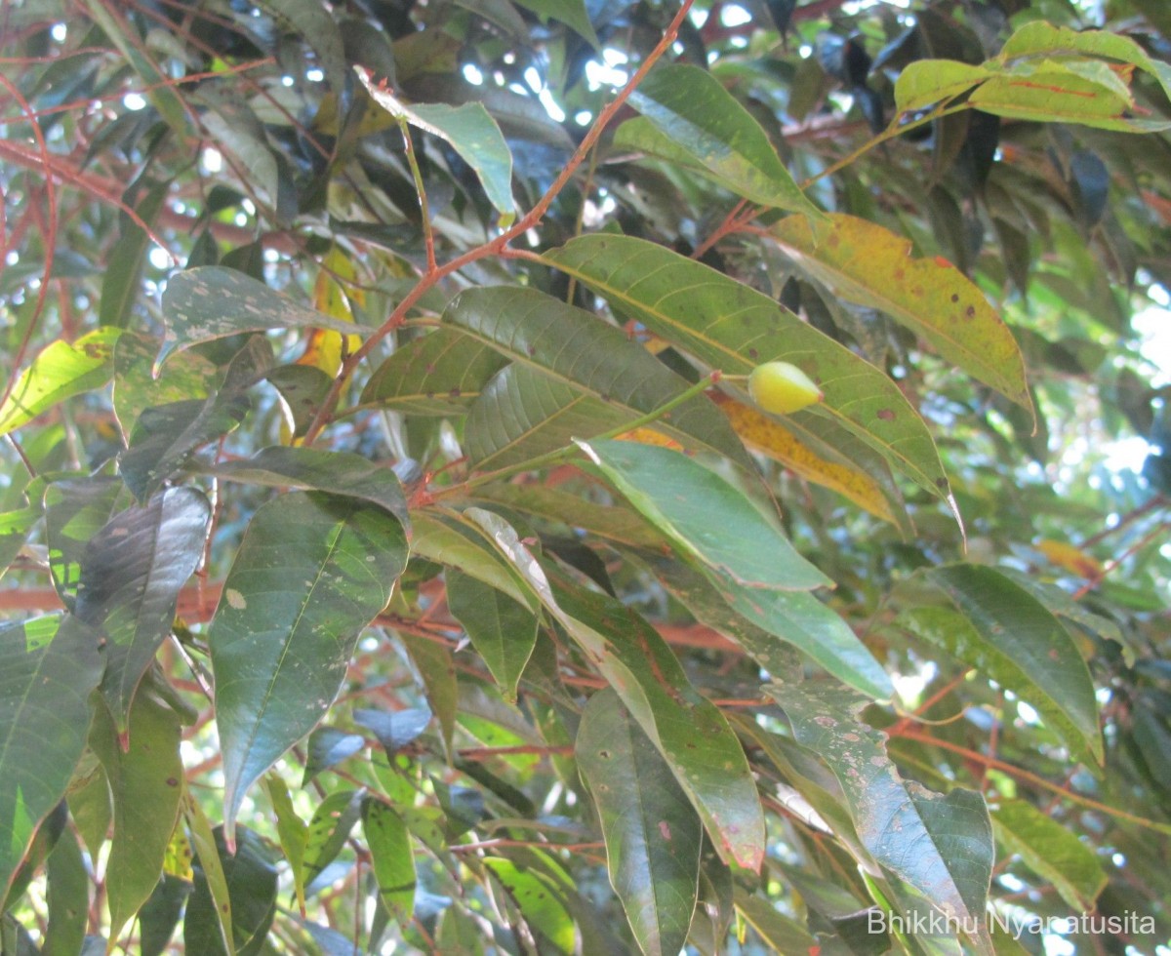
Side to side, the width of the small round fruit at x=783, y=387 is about 0.4 inches.
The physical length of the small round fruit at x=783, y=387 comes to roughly 0.6 inches.
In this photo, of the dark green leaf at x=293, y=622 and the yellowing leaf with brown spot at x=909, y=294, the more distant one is the yellowing leaf with brown spot.
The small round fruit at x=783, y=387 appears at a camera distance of 11.7 inches.
